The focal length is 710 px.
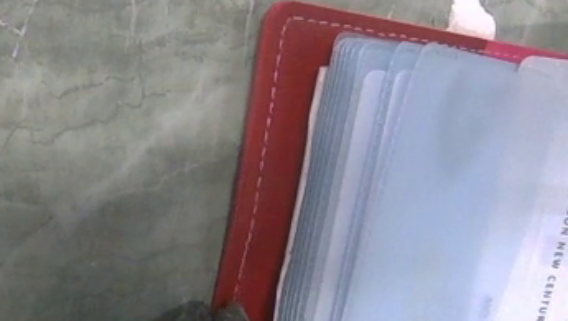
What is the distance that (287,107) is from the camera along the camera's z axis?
0.144 metres

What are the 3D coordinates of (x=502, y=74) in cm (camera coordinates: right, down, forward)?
(4.5, -1.7, 15.2)

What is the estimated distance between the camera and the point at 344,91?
13.8cm

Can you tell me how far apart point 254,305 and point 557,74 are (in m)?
0.083

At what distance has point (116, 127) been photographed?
0.130 meters

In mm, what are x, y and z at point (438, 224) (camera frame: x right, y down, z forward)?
(33, 14, 154)

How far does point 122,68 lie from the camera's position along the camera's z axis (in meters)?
0.129

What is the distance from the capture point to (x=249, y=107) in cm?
14.3

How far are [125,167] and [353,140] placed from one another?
44 millimetres

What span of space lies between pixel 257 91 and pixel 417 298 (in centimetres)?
5.8

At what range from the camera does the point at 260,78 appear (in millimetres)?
142

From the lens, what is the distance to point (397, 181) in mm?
145

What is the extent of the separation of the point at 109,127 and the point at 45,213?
0.020m

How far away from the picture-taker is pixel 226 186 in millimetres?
145

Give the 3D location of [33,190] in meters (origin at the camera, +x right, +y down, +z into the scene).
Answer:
(-0.045, 0.005, 0.125)

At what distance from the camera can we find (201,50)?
135 millimetres
